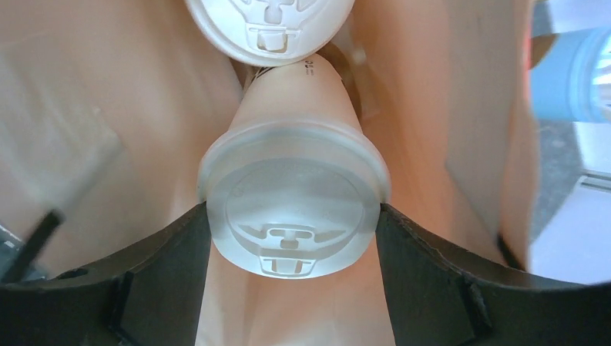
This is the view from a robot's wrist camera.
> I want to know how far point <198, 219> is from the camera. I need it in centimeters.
Point <198, 219> sits about 12.2 centimeters away.
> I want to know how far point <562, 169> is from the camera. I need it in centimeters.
Point <562, 169> sits about 66.4 centimeters away.
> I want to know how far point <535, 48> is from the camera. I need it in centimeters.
Point <535, 48> sits about 40.0 centimeters away.
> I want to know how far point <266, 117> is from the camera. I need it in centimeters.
Point <266, 117> sits about 12.7 centimeters away.
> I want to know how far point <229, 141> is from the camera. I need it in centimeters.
Point <229, 141> sits about 12.9 centimeters away.
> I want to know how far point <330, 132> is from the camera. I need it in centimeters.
Point <330, 132> sits about 12.7 centimeters away.
